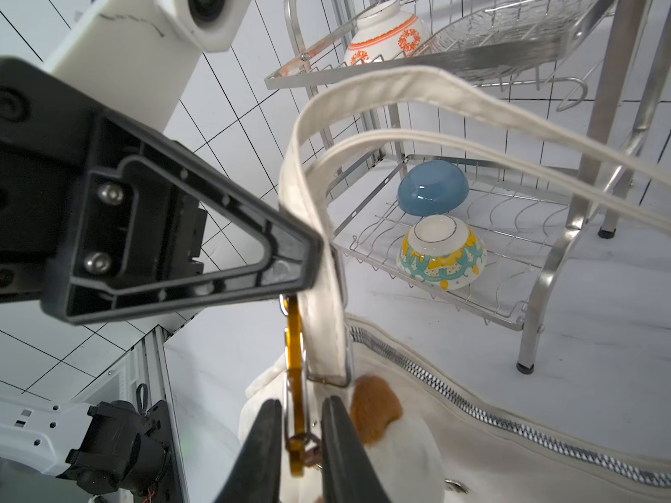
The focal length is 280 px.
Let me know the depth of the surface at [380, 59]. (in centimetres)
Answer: 32.7
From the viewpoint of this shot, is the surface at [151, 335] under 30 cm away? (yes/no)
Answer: no
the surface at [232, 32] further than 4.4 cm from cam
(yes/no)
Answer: yes
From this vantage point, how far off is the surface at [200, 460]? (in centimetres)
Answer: 40.1
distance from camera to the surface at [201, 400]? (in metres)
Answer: 0.467
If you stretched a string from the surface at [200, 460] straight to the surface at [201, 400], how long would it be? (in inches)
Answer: 3.5
